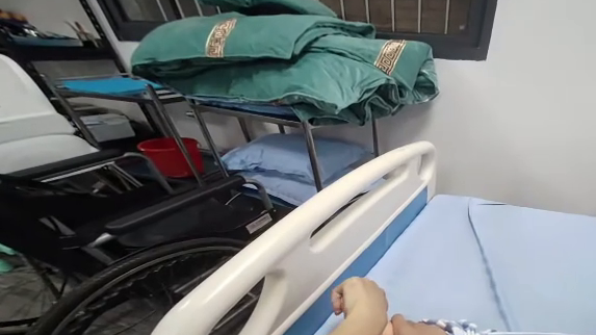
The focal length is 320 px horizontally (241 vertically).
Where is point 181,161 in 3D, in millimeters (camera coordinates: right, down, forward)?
(-509, -11, 1905)

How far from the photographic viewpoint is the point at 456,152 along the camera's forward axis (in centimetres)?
153.7

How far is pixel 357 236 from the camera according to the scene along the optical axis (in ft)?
1.888

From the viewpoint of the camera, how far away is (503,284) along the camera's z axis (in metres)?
0.534

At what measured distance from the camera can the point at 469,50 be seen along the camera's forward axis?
1207mm

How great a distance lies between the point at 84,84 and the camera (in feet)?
6.673

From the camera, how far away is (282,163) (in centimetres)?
150.1

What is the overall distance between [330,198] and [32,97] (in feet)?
4.015

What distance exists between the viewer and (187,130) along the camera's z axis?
252.0 cm

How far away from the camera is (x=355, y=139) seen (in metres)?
1.612

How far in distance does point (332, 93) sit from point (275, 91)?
0.676 feet

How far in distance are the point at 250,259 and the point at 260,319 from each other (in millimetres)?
133

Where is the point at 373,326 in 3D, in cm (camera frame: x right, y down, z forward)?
(7.2, 22.9, 32.2)

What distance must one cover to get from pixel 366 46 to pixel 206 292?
0.997 m

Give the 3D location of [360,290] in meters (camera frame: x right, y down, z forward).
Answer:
(0.069, 0.202, 0.387)

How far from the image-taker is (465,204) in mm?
902
